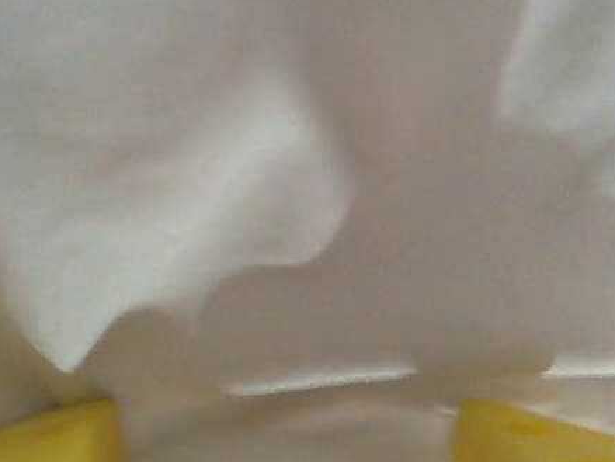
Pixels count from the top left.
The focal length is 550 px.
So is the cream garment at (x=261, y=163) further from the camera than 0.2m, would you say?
no

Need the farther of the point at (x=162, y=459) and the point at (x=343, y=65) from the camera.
the point at (x=162, y=459)

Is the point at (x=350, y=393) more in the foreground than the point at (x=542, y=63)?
no

